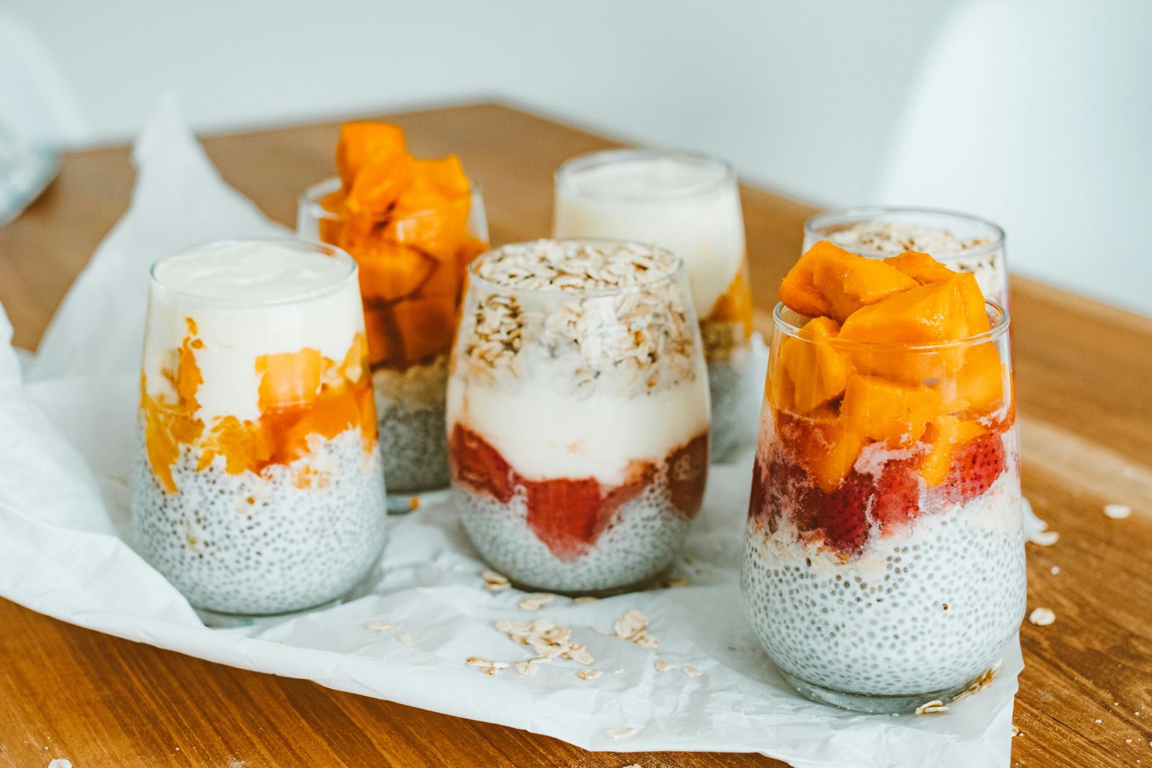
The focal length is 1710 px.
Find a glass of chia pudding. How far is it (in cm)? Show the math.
Position in the image: (886, 483)
Edge pixels: (883, 710), (890, 258)
Size in the image = √((890 − 883)² + (710 − 258)²) = 452 px
Real size ≈ 13.0 cm
Depth = focal length × real size / size in the image = 1710 × 13.0 / 452 = 49.2 cm
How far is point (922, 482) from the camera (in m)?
0.480
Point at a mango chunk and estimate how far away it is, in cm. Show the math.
Position in the image: (839, 282)
Edge pixels: (780, 286), (914, 280)
Size in the image = √((914 − 780)² + (286 − 280)²) = 134 px
Real size ≈ 3.8 cm
Depth = focal length × real size / size in the image = 1710 × 3.8 / 134 = 48.5 cm
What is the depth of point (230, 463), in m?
0.546
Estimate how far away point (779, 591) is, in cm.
50.9
